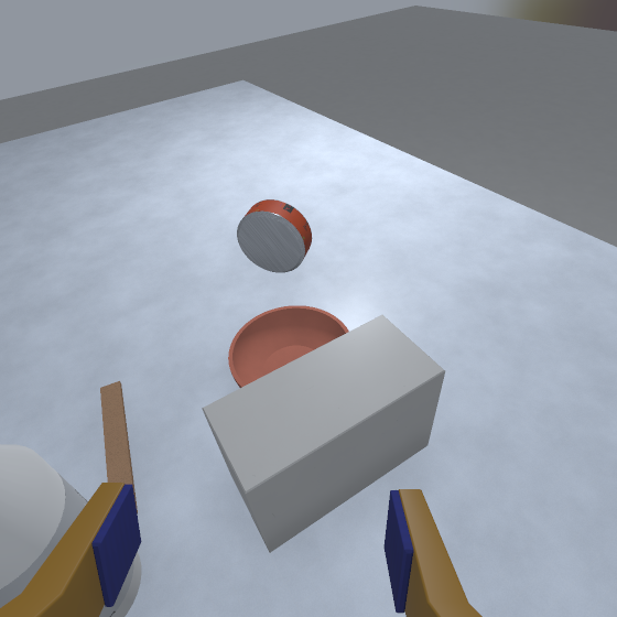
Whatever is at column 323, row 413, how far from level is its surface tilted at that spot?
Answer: 0 degrees.
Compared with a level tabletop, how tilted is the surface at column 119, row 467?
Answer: 0 degrees.
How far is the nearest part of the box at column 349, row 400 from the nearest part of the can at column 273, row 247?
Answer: 18.0 cm.
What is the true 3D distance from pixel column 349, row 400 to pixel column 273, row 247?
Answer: 26.8 cm.
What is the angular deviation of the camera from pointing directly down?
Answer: 47 degrees.
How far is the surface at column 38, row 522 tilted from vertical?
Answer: 1 degree.
